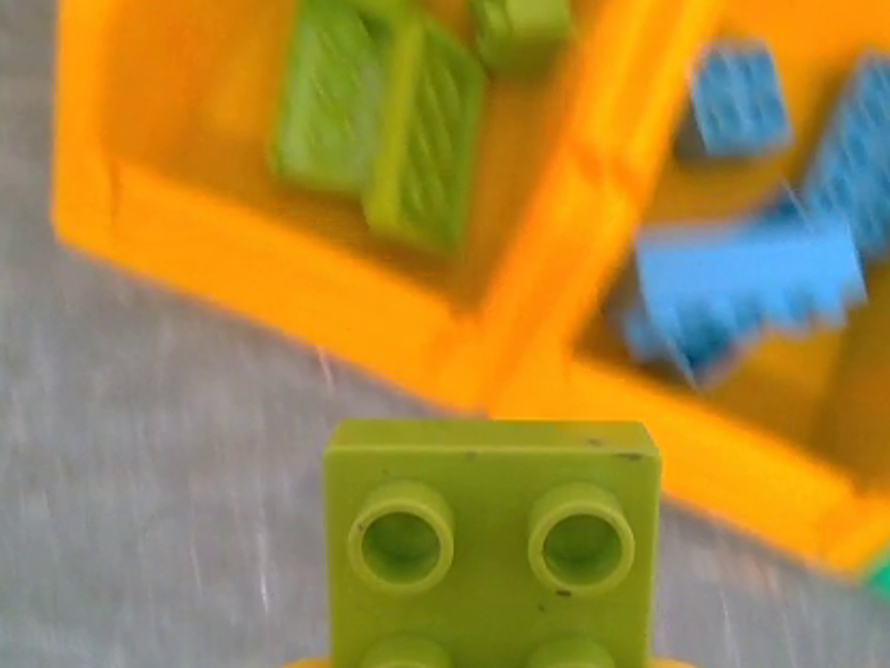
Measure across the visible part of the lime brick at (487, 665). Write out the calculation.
Actual size ~ 3.0 cm
Edge pixels: (332, 665), (645, 665)
Apparent size = 645 - 332 = 313 px
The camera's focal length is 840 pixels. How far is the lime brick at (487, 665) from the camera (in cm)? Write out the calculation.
Depth = focal length * actual size / apparent size = 840 * 3.0 / 313 = 8.1 cm
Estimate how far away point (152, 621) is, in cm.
23.6
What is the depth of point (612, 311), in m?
0.23
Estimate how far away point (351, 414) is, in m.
0.25
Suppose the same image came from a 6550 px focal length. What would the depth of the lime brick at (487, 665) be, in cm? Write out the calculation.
Depth = focal length * actual size / apparent size = 6550 * 3.0 / 313 = 62.8 cm
